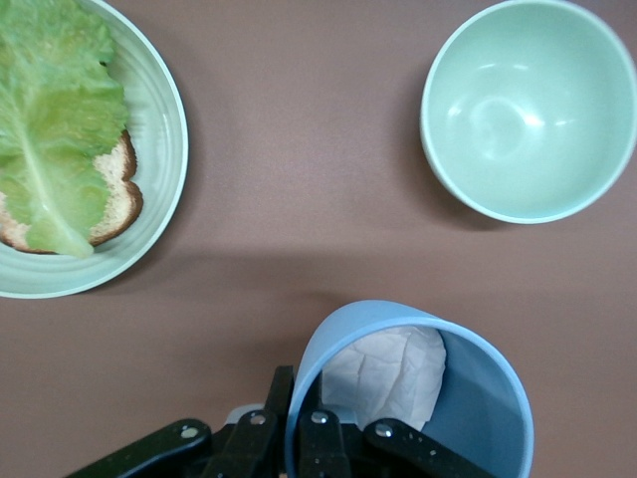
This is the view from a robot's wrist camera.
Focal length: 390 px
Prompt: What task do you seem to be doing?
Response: Gripping or moving the blue cup

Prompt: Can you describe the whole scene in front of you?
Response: I'm looking down at a brownish surface with a pale green plate holding bread and lettuce at the left, and an empty pale green bowl at the upper right. Near the bottom, my black gripper is at the rim of a light blue cup with something white and crumpled inside.

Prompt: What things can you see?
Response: A plate, bread, lettuce, a bowl, a blue cup, something white and crumpled, and my gripper

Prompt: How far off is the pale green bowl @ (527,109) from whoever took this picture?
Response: 27.2 cm

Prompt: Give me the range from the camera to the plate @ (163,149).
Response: 26.2 cm

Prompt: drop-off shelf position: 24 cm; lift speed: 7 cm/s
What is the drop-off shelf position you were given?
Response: 24 cm

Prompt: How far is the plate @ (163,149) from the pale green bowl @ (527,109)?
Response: 25.6 cm

